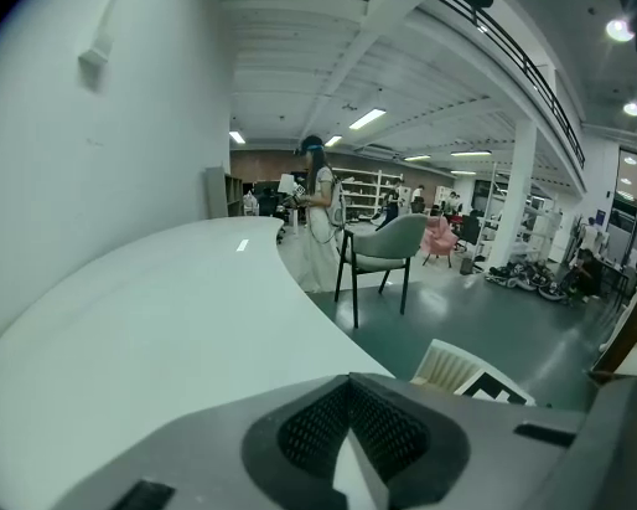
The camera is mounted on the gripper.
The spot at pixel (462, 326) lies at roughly 45.5 in from the camera.
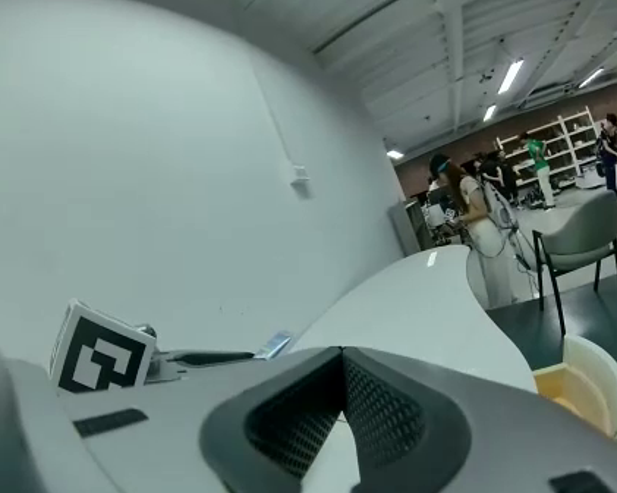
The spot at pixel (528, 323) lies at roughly 39.5 in from the camera.
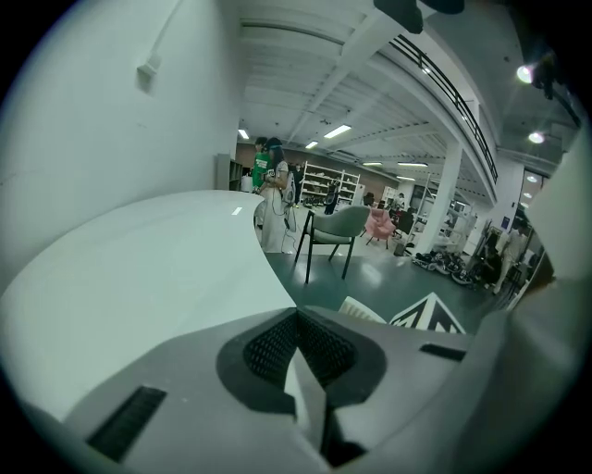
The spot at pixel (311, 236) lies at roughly 46.4 in from the camera.
